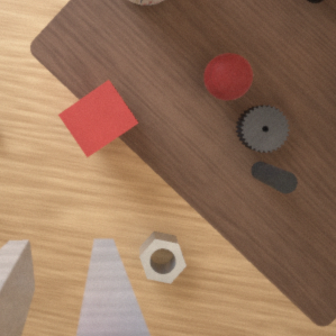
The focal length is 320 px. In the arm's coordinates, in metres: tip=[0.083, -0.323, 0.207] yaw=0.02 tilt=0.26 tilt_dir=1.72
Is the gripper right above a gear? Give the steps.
Gear: pixel (268, 130)
Spot straight below the gripper: (115, 157)
Error right in the image ≈ 0.145 m
Error up in the image ≈ 0.025 m
Image right, in the arm's axes = (cos(yaw), sin(yaw)) = (cos(0.02), sin(0.02)) = (1.000, 0.020)
Image up, in the arm's axes = (-sin(yaw), cos(yaw)) = (-0.020, 1.000)
Move = error right × image right + error up × image up = 0.145 × (1.000, 0.020) + 0.025 × (-0.020, 1.000) = (0.144, 0.028) m
Target = tip + move = (0.083, -0.323) + (0.144, 0.028) = (0.227, -0.295) m
Length of the move = √(0.144² + 0.028²) = 0.147 m
Lined up (within 0.02 m)? 0.147 ≥ 0.02, so no
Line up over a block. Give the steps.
Block: pixel (98, 118)
Spot straight below the gripper: (115, 157)
Error right in the image ≈ -0.009 m
Error up in the image ≈ 0.039 m
Image right, in the arm's axes = (cos(yaw), sin(yaw)) = (cos(0.02), sin(0.02)) = (1.000, 0.020)
Image up, in the arm's axes = (-sin(yaw), cos(yaw)) = (-0.020, 1.000)
Move = error right × image right + error up × image up = -0.009 × (1.000, 0.020) + 0.039 × (-0.020, 1.000) = (-0.010, 0.039) m
Target = tip + move = (0.083, -0.323) + (-0.010, 0.039) = (0.073, -0.284) m
Length of the move = √((-0.010)² + 0.039²) = 0.040 m
Lined up before the move (within 0.02 m)? 0.040 ≥ 0.02, so no
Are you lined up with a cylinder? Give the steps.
Cylinder: pixel (274, 177)
Spot straight below the gripper: (115, 157)
Error right in the image ≈ 0.135 m
Error up in the image ≈ -0.011 m
Image right, in the arm's axes = (cos(yaw), sin(yaw)) = (cos(0.02), sin(0.02)) = (1.000, 0.020)
Image up, in the arm's axes = (-sin(yaw), cos(yaw)) = (-0.020, 1.000)
Move = error right × image right + error up × image up = 0.135 × (1.000, 0.020) + (-0.011) × (-0.020, 1.000) = (0.135, -0.008) m
Target = tip + move = (0.083, -0.323) + (0.135, -0.008) = (0.218, -0.331) m
Length of the move = √(0.135² + (-0.008)²) = 0.135 m
Lined up (within 0.02 m)? 0.135 ≥ 0.02, so no
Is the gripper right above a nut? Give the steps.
Nut: pixel (166, 267)
Spot straight below the gripper: (115, 157)
Error right in the image ≈ 0.049 m
Error up in the image ≈ -0.107 m
Image right, in the arm's axes = (cos(yaw), sin(yaw)) = (cos(0.02), sin(0.02)) = (1.000, 0.020)
Image up, in the arm's axes = (-sin(yaw), cos(yaw)) = (-0.020, 1.000)
Move = error right × image right + error up × image up = 0.049 × (1.000, 0.020) + (-0.107) × (-0.020, 1.000) = (0.051, -0.106) m
Target = tip + move = (0.083, -0.323) + (0.051, -0.106) = (0.134, -0.429) m
Length of the move = √(0.051² + (-0.106)²) = 0.118 m
Lined up (within 0.02 m)? 0.118 ≥ 0.02, so no
